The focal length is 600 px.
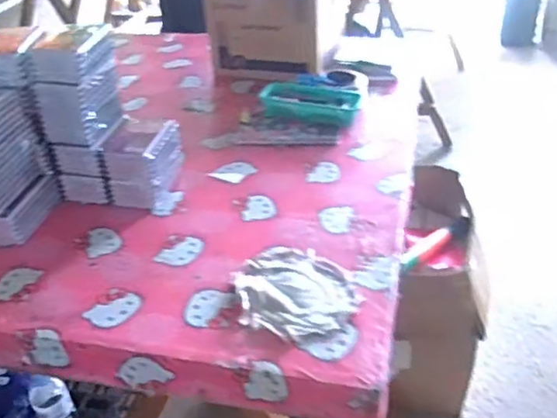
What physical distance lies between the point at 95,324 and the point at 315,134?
68.4 cm

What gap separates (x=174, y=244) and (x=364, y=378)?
42.7 cm

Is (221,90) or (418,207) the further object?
(418,207)

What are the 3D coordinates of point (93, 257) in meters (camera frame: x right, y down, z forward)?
(-0.319, 0.083, 1.037)

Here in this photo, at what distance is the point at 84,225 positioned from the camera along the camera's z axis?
1.127 m

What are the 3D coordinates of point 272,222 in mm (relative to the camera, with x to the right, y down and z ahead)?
(-11, 25, 1094)

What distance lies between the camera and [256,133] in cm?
137.4

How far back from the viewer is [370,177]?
1.202 m

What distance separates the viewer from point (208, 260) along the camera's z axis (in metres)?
1.003

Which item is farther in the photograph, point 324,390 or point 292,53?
point 292,53

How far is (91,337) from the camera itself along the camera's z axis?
0.870 meters

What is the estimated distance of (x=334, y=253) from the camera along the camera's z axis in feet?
3.295

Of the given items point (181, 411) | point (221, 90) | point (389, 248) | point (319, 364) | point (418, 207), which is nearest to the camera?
point (319, 364)

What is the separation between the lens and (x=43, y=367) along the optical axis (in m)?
0.928

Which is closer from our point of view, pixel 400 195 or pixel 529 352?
pixel 400 195

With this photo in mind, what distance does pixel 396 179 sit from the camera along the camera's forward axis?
1.181 m

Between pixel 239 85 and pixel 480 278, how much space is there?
33.67 inches

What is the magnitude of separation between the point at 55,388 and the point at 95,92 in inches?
27.30

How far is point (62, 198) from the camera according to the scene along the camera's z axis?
1.180 metres

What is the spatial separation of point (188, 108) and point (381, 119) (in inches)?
18.98

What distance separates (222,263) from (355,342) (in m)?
0.271

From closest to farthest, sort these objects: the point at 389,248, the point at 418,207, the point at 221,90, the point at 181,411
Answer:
the point at 389,248, the point at 221,90, the point at 181,411, the point at 418,207

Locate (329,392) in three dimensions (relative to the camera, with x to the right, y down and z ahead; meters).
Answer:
(0.068, 0.246, 0.808)
